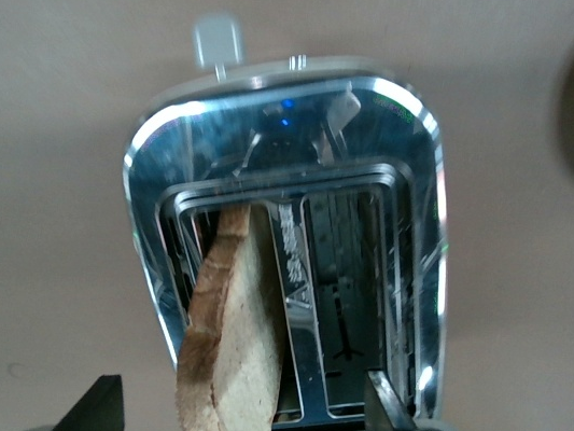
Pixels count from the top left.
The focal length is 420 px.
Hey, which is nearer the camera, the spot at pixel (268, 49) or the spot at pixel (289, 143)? the spot at pixel (289, 143)
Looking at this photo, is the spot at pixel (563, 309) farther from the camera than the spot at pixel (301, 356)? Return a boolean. true
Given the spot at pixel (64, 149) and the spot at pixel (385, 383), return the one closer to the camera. the spot at pixel (385, 383)
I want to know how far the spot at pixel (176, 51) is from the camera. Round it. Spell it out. thirty-four centimetres
